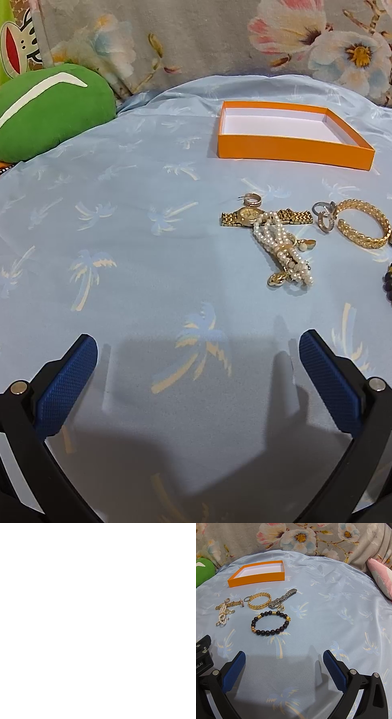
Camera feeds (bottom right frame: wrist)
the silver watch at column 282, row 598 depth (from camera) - 221 millimeters.
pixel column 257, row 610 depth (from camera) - 195 millimeters.
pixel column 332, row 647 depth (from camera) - 142 millimeters.
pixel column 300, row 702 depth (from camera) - 84 millimeters.
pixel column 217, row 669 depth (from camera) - 98 millimeters.
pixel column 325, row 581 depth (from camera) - 318 millimeters.
